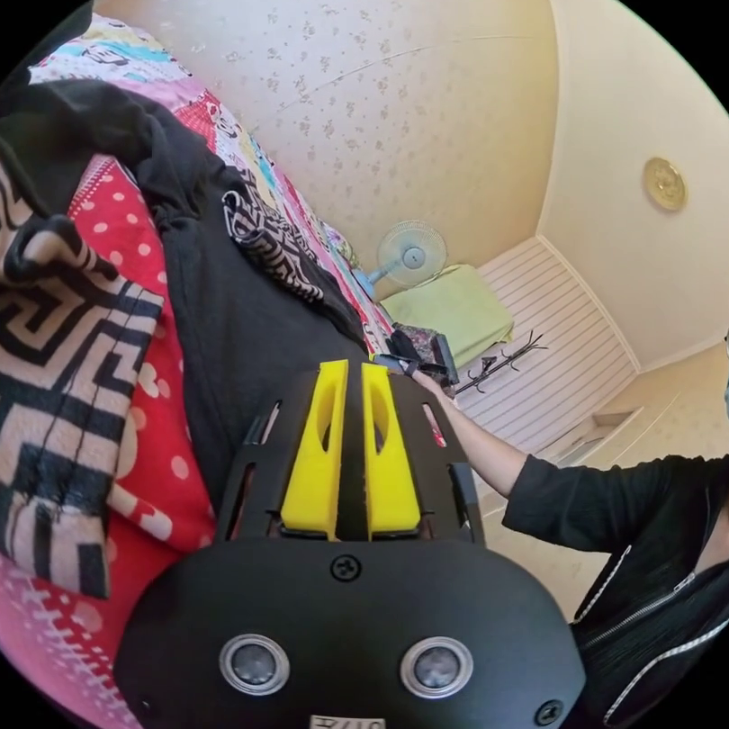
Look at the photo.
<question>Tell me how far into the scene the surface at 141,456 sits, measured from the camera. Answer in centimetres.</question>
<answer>5.8 centimetres.</answer>
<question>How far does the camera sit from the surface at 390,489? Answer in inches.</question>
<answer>2.7 inches.</answer>
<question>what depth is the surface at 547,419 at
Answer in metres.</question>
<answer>2.371 metres.</answer>
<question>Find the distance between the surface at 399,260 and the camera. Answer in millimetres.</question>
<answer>1692 millimetres.</answer>
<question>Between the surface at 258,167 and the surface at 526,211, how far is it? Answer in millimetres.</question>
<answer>2974 millimetres.</answer>
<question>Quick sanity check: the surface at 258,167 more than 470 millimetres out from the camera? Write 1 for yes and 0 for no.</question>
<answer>1</answer>
